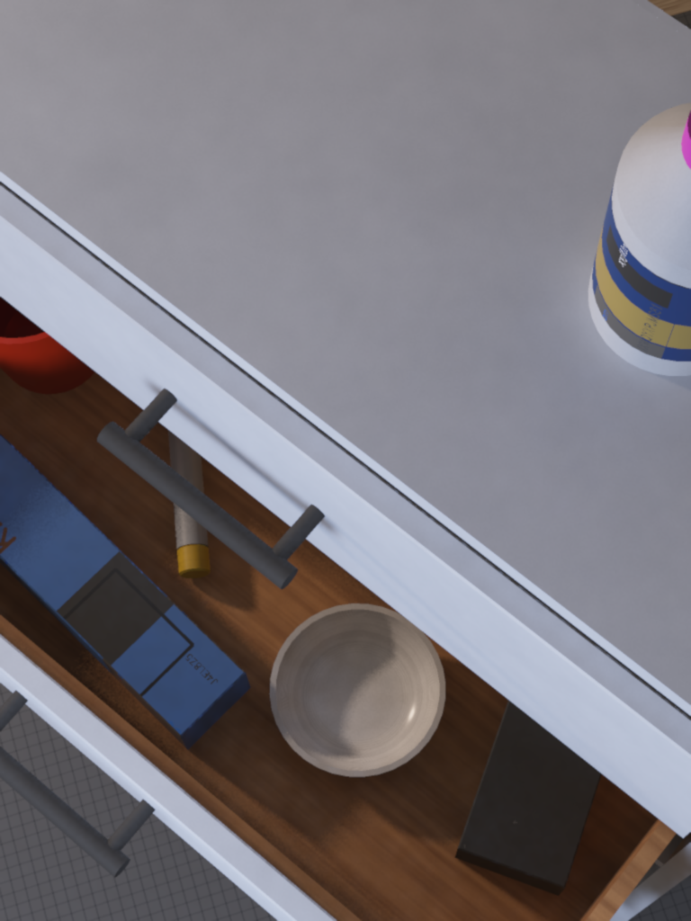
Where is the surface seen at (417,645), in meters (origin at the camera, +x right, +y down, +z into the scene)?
(0.037, 0.093, 0.931)

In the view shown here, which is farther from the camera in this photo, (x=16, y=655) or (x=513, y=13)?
(x=16, y=655)

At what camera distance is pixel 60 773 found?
1221mm

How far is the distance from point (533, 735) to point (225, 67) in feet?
1.169

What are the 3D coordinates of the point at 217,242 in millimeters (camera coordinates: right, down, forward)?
(-50, -86, 724)

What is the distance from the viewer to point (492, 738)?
3.055 ft

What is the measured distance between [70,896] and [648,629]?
638mm

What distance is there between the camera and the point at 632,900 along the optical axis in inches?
41.26

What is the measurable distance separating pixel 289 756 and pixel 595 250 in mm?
337

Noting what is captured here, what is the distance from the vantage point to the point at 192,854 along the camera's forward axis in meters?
1.202

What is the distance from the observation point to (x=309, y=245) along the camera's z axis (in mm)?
723

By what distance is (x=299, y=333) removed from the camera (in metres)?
0.711

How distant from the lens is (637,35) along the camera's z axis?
0.751 meters

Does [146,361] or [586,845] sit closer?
[146,361]

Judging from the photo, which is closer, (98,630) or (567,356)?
(567,356)

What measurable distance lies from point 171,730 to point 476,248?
32.2 centimetres

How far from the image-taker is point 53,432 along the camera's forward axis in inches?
38.98
